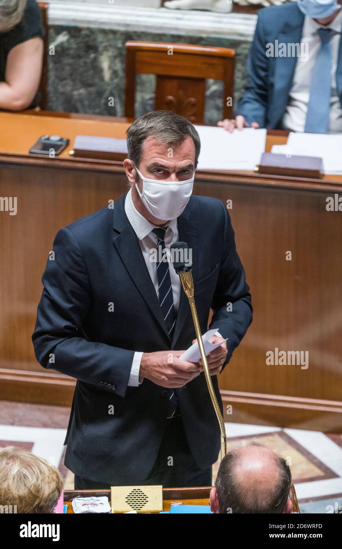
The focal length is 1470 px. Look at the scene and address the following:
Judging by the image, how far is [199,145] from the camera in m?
4.25

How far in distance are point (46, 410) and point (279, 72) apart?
2.43 m

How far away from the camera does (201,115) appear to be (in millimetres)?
8766

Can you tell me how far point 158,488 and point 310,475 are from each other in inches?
127

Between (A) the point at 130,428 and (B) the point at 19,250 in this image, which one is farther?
(B) the point at 19,250

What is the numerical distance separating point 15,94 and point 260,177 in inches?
74.8

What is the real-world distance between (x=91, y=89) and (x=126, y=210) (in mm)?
7320

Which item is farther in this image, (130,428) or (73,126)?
(73,126)

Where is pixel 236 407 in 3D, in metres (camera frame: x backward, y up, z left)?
(-7.97, -0.72, -0.36)

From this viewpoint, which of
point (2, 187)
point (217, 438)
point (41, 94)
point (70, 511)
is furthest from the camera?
point (41, 94)

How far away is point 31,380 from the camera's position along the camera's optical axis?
8086 millimetres

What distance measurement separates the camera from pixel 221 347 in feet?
13.9

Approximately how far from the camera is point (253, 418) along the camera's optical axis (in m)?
8.02

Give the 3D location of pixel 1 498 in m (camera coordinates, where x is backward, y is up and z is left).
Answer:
(-3.34, -0.51, 0.38)

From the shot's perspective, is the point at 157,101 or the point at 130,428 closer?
the point at 130,428

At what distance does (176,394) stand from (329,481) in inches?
106

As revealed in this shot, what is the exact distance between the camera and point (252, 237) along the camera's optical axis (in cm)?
743

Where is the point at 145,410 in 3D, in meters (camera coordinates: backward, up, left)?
(-4.58, -0.42, 0.08)

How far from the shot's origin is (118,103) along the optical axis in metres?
11.8

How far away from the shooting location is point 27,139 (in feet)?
25.7

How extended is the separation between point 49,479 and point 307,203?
402 centimetres

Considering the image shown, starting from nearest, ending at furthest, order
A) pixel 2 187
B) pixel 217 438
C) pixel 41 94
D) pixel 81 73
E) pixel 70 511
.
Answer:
1. pixel 70 511
2. pixel 217 438
3. pixel 2 187
4. pixel 41 94
5. pixel 81 73

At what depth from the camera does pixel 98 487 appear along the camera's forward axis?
480 centimetres
